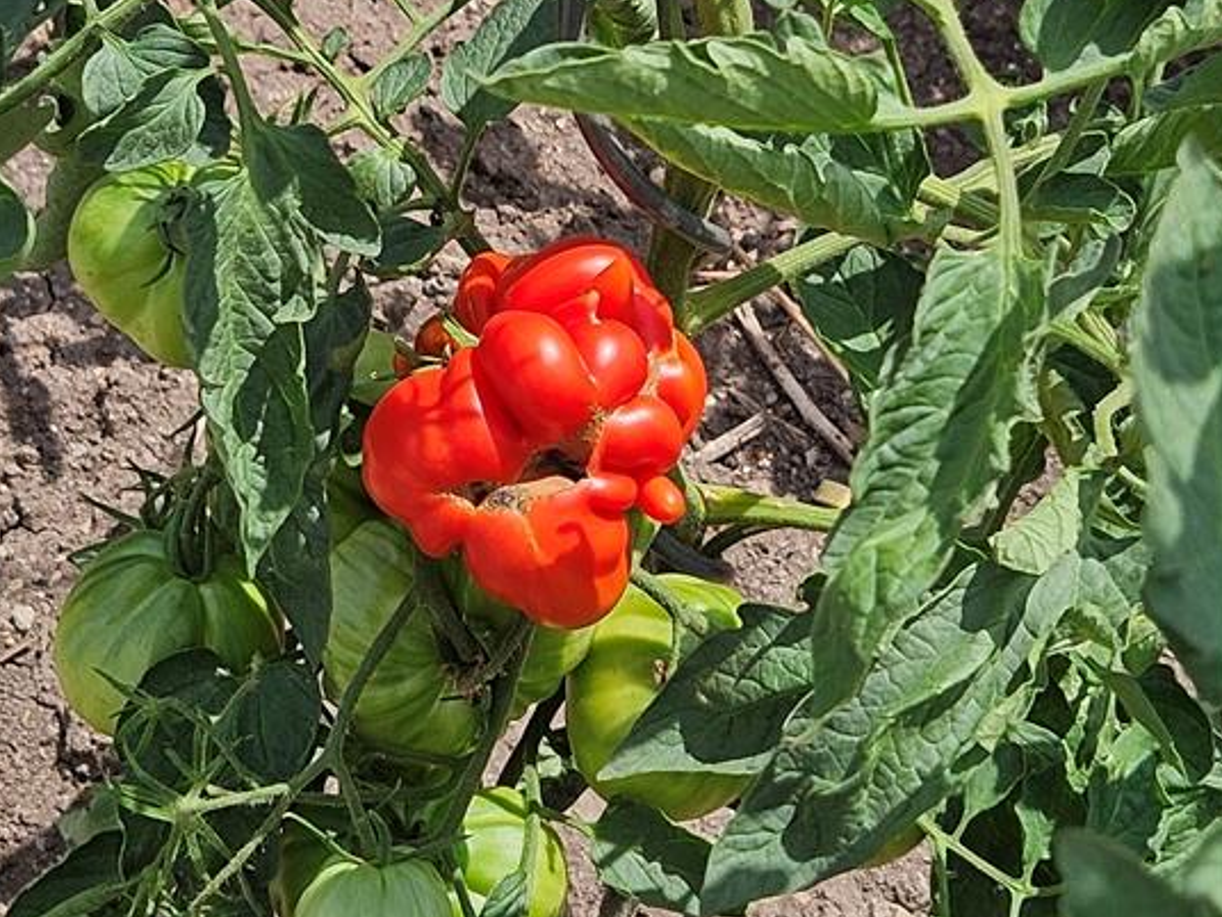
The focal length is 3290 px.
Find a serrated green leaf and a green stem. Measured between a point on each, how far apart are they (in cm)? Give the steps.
Serrated green leaf: pixel (929, 455), depth ≈ 71.0 cm
Green stem: pixel (942, 19), depth ≈ 76.3 cm
Gap in the image plane ≈ 9.8 cm
Depth gap = 76.3 - 71.0 = 5.3 cm
Total distance = √(gap in the image plane² + depth gap²) = √(9.8² + 5.3²) = 11.1 cm
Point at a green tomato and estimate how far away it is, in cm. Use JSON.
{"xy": [637, 690], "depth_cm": 96.2}
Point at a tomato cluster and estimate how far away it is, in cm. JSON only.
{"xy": [486, 534], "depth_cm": 88.2}
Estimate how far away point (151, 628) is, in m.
0.973
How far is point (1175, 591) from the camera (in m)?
0.624
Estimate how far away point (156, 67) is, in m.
0.907
